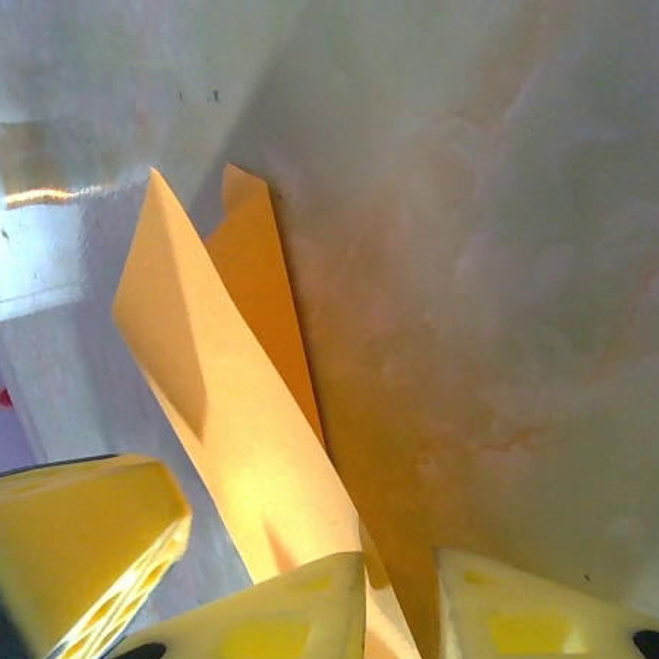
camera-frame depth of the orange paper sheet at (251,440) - 13.5 centimeters
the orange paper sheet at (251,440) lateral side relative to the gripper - left
